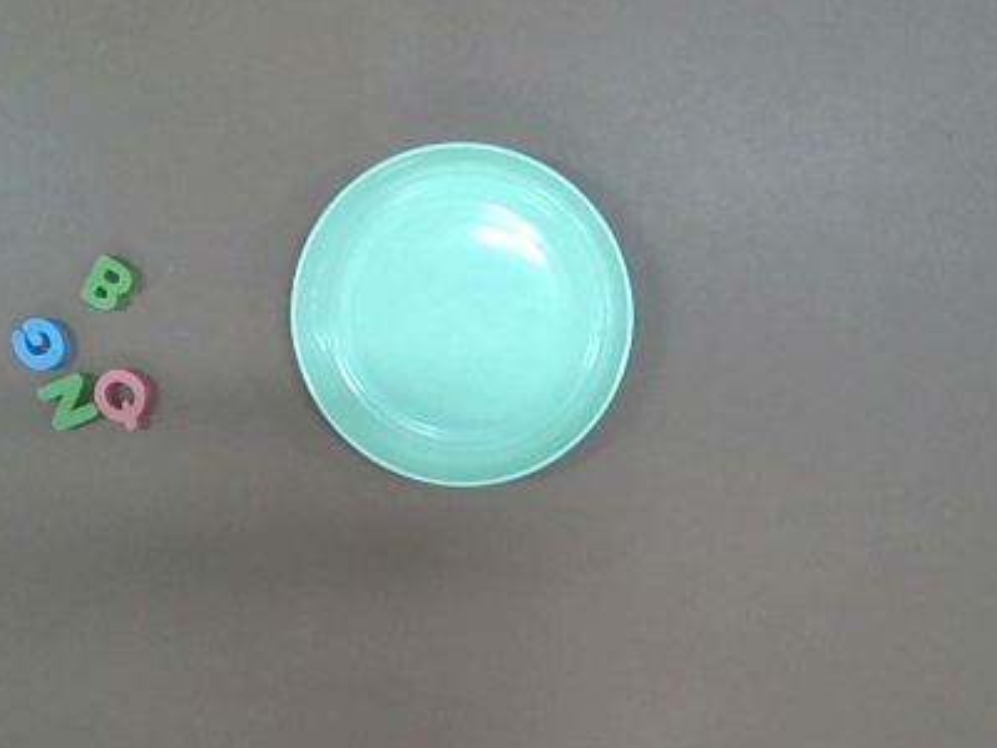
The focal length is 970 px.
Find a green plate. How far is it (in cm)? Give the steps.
Position in the image: (458, 314)
Endpoints: (289, 314), (632, 314)
Span in pixels = 632 - 289 = 343 px
Physical span: about 19.9 cm
Depth = focal length * physical span / span in pixels = 970 * 19.9 / 343 = 56.3 cm
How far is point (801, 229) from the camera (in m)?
0.56
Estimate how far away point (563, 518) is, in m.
0.60
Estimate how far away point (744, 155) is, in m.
0.56
